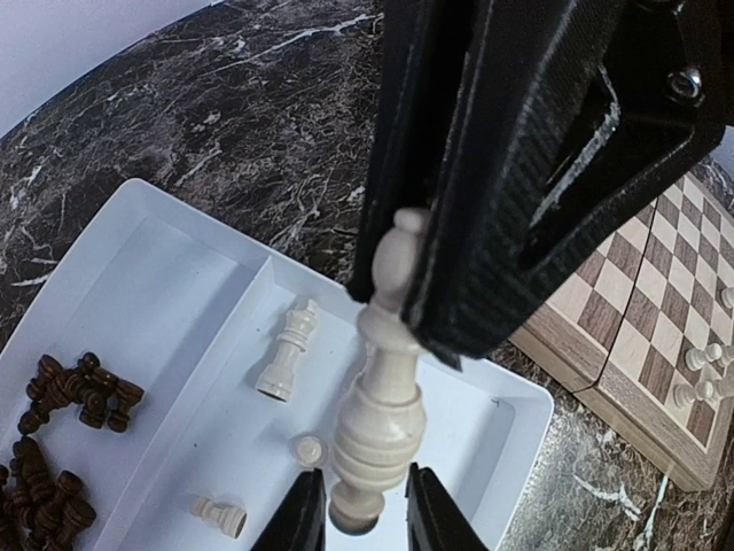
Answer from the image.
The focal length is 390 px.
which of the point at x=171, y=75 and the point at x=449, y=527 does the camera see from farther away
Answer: point at x=171, y=75
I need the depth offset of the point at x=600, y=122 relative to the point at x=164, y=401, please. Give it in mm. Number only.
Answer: -123
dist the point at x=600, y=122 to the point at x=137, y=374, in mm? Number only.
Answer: 226
